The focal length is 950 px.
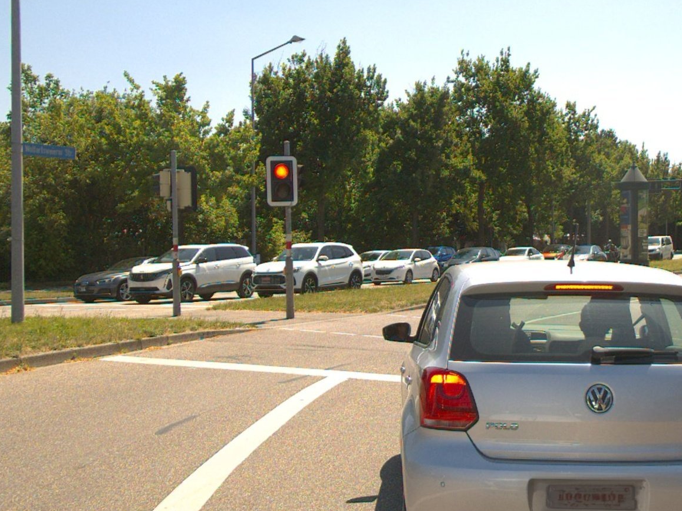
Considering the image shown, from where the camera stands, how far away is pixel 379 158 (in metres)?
54.7

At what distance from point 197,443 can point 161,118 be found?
3184 centimetres

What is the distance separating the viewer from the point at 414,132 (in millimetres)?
52720

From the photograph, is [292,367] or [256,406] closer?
[256,406]

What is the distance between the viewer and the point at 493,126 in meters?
58.2

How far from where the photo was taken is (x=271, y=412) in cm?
899

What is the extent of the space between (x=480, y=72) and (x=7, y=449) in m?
56.5

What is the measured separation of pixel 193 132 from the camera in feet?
122

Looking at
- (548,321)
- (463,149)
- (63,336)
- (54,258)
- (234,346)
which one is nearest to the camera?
(548,321)

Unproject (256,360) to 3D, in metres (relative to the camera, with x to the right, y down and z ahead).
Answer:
(-1.15, 1.38, 13.23)

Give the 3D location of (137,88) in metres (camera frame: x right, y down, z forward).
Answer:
(-7.76, -6.12, 37.15)

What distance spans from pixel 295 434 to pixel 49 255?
32.9m

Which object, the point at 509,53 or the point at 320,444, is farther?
the point at 509,53

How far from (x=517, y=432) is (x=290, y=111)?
42.6 meters

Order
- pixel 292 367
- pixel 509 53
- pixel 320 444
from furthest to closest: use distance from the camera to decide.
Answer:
pixel 509 53
pixel 292 367
pixel 320 444

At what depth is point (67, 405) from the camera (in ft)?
30.9

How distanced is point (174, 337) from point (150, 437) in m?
7.48

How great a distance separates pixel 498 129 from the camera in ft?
191

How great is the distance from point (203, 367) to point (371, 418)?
4152 mm

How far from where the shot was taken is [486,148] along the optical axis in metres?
59.7

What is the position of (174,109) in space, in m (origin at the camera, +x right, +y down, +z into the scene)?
(-6.36, -5.35, 37.18)

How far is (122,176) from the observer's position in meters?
39.6

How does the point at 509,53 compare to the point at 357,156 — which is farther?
the point at 509,53
